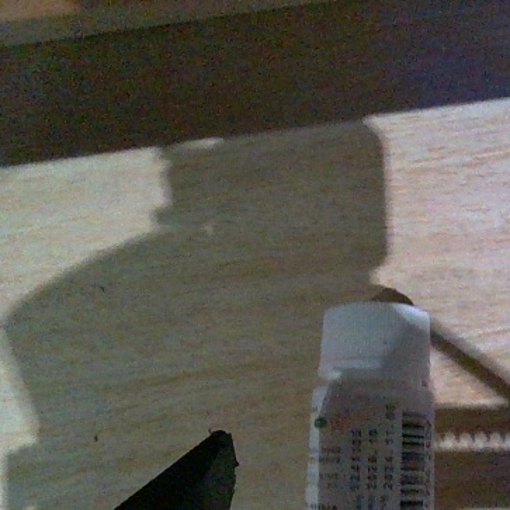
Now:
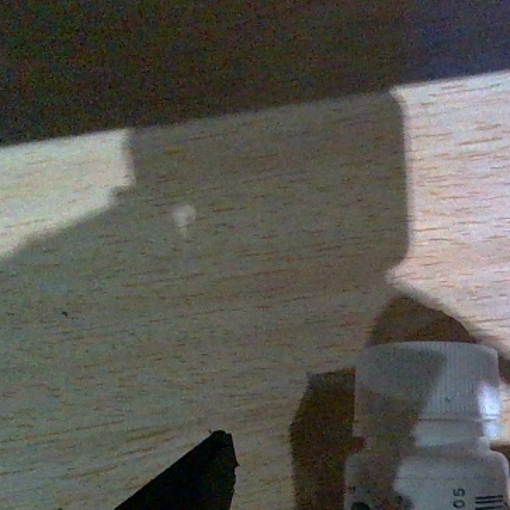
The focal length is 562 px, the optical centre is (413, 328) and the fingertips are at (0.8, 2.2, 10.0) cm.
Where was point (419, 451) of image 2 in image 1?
[364, 380]
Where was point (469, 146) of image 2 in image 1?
[420, 163]
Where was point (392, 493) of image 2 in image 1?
[343, 409]
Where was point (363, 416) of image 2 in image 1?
[325, 355]
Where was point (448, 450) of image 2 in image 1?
[385, 379]
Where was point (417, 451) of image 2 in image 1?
[363, 380]
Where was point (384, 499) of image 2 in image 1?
[337, 413]
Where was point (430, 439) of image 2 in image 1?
[372, 371]
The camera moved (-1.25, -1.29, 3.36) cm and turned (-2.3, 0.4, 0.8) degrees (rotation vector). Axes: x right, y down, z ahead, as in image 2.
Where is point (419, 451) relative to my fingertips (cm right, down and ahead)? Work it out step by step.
Match in image 1: (364, 380)
Lens distortion: small
With the camera's turn undone = (364, 380) rotated by (2.3, -0.4, -0.8) degrees = (361, 358)
Shift in y = 358 - 451 = -93 px
Pixels from centre = 358 - 328 = 30 px
Depth = (focal length * move down - pixels from centre * move ahead) / shift = (562 * (-1.29) - 30 * 3.36) / (-93) = (-724.98 - 100.8) / (-93) = -825.78 / (-93) = 8.9 cm
Right of the camera = (x - centre x) * depth / focal length = (419 - 413) * 8.9 / 562 = 0.1 cm
Down from the camera = (y - centre y) * depth / focal length = (451 - 328) * 8.9 / 562 = 1.9 cm
From the fingertips = (right, down, depth) - fingertips = (0.1, 1.9, 8.9) - (0.8, 2.2, 10.0) = (-0.7, -0.3, -1.1) cm
Would the fingertips close on that exact spot? yes
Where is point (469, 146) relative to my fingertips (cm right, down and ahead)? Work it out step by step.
Match in image 1: (420, 163)
Lens distortion: small
With the camera's turn undone = (420, 163) rotated by (2.3, -0.4, -0.8) degrees = (414, 138)
Shift in x = 414 - 469 = -55 px
Pixels from centre = 414 - 413 = 1 px
Depth = (focal length * move right - pixels from centre * move ahead) / shift = (562 * (-1.25) - 1 * 3.36) / (-55) = (-702.5 - 3.36) / (-55) = -705.86 / (-55) = 12.8 cm
Right of the camera = (x - centre x) * depth / focal length = (469 - 413) * 12.8 / 562 = 1.3 cm
Down from the camera = (y - centre y) * depth / focal length = (146 - 328) * 12.8 / 562 = -4.1 cm
From the fingertips = (right, down, depth) - fingertips = (1.3, -4.1, 12.8) - (0.8, 2.2, 10.0) = (0.5, -6.3, 2.8) cm
Would the fingertips close on that exact spot? no
